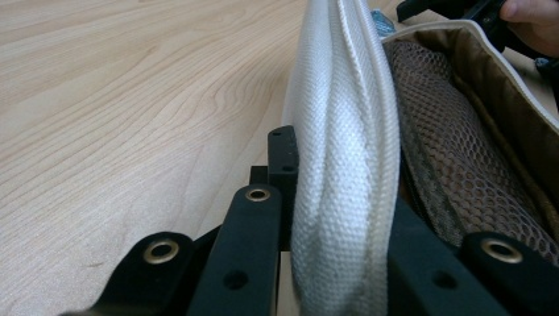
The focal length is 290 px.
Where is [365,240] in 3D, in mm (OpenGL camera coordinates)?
(20, -19, -66)

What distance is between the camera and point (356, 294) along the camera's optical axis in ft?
0.215

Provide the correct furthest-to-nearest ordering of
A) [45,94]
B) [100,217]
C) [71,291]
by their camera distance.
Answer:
[45,94] > [100,217] > [71,291]

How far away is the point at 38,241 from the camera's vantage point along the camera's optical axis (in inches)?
4.91

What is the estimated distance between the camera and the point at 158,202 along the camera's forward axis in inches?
5.90

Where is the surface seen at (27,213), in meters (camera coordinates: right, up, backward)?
(-0.116, -0.026, -0.130)

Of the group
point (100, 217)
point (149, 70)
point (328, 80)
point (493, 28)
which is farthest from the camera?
point (493, 28)

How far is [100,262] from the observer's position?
126 mm

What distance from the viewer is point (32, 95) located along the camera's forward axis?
0.171 meters

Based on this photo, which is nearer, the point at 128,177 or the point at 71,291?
the point at 71,291

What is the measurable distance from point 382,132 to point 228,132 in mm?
131

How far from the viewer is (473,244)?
6.2 cm

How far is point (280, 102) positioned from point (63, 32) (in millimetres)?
169

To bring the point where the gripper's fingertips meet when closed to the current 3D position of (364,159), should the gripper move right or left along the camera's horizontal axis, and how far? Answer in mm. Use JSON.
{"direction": "right", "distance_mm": 17}

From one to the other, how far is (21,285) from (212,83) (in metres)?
0.159

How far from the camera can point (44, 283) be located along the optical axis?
11.6cm

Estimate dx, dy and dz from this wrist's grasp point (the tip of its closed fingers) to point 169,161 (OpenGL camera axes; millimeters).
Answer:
(-69, -6, -59)

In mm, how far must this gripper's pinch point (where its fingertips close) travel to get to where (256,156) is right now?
80

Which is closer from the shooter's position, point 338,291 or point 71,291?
point 338,291

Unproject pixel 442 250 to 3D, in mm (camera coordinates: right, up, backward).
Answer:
(34, -19, -59)

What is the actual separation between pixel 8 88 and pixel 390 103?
214 millimetres

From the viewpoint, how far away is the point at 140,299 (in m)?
0.050

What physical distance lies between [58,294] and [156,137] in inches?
3.59

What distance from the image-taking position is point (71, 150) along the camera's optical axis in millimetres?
155

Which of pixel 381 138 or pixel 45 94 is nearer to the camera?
pixel 381 138

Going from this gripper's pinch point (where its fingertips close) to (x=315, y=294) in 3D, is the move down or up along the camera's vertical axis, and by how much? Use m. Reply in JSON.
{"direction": "down", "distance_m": 0.038}

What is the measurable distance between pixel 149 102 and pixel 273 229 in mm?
161
